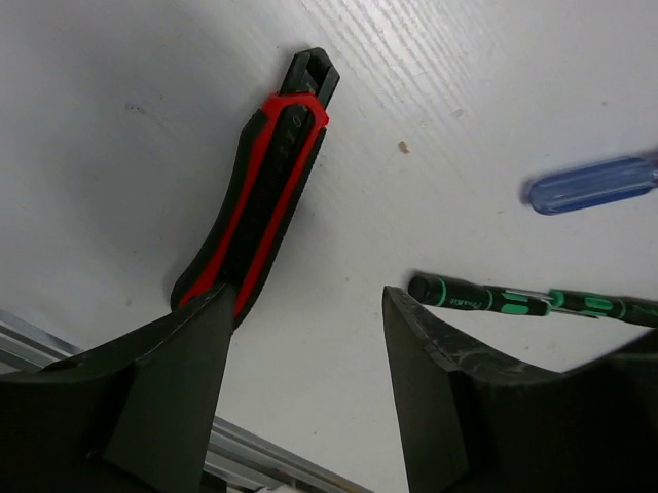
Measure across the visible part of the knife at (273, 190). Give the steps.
Physical size ≈ 3.1 cm
Edge pixels: (232, 173), (297, 201)
Size in pixels = √((297 - 232)² + (201 - 173)²) = 71 px
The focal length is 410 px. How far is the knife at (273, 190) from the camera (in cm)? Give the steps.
Distance from the camera = focal length · physical size / size in pixels = 410 · 3.1 / 71 = 17.9 cm
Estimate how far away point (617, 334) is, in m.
0.292
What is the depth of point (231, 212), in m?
0.184
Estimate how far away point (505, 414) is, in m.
0.052
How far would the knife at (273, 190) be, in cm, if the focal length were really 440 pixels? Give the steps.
Distance from the camera = focal length · physical size / size in pixels = 440 · 3.1 / 71 = 19.2 cm
